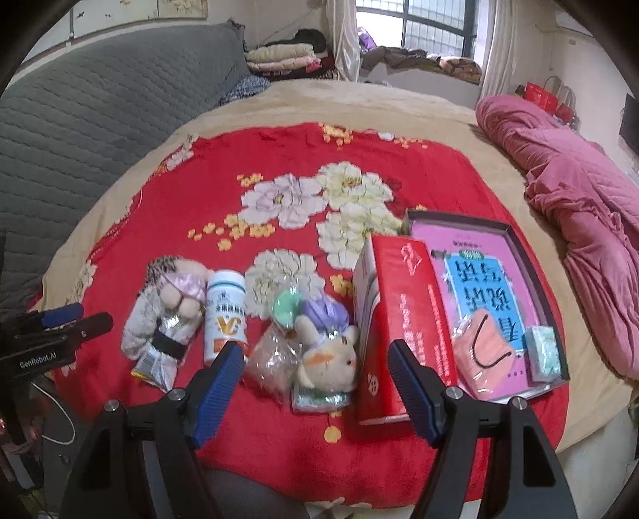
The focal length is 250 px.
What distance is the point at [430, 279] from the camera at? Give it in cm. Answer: 21.8 centimetres or so.
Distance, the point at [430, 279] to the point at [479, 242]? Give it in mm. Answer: It comes to 228 millimetres.
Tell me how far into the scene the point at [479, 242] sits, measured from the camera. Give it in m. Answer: The depth is 0.354 metres.
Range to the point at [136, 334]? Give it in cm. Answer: That's 20.8 centimetres.
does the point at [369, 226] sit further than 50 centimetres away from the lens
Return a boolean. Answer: false
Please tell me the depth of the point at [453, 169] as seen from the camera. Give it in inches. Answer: Roughly 19.9 inches from the viewpoint.
